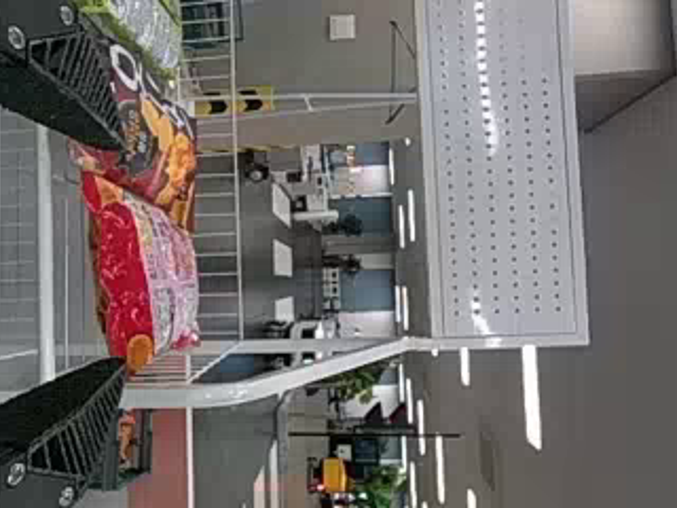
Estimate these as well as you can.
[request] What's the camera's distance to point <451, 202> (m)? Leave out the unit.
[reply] 0.607
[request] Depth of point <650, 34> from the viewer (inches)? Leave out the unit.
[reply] 87.0
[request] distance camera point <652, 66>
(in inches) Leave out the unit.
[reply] 86.6
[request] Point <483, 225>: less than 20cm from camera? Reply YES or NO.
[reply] NO
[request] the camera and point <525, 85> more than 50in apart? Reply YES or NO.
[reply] NO
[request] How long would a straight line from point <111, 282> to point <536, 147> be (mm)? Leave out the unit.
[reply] 527
